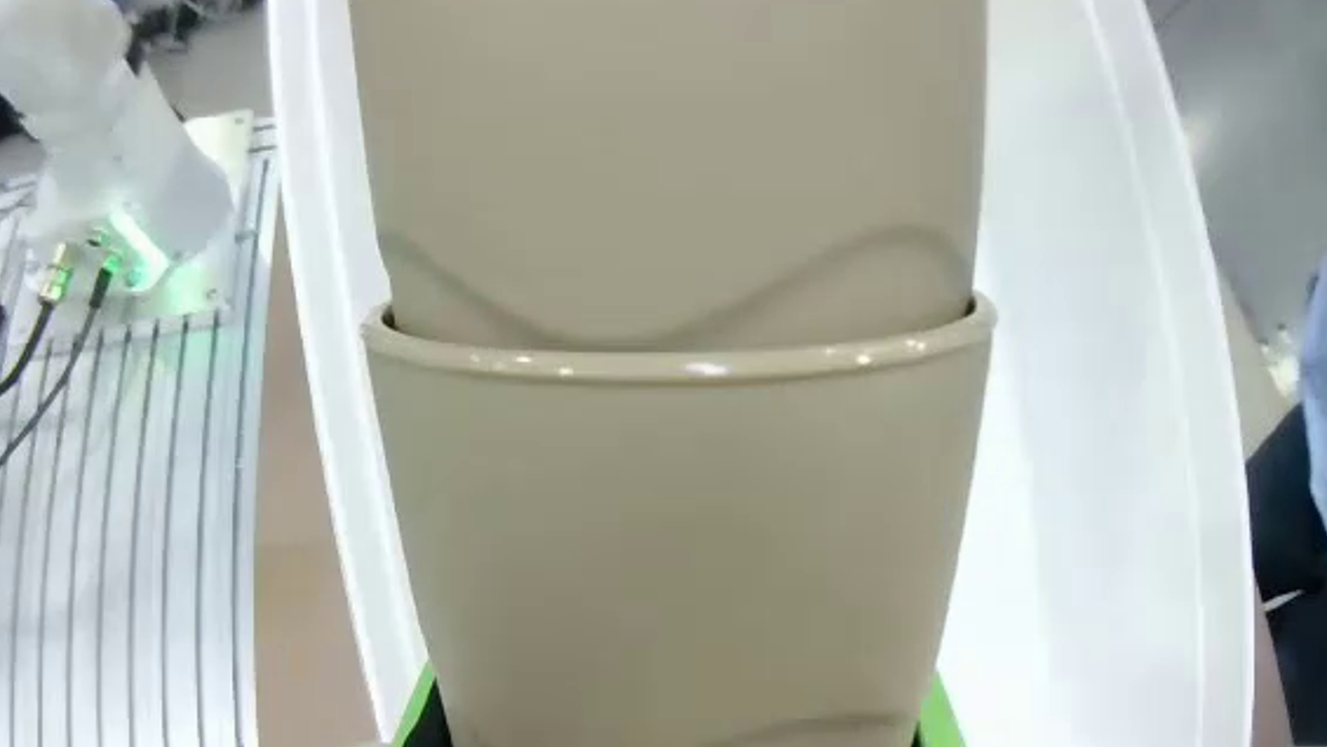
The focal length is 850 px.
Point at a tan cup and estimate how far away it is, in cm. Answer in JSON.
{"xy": [679, 557], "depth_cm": 7.2}
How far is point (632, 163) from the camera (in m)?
0.062
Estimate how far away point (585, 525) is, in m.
0.072
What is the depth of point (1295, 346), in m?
1.551
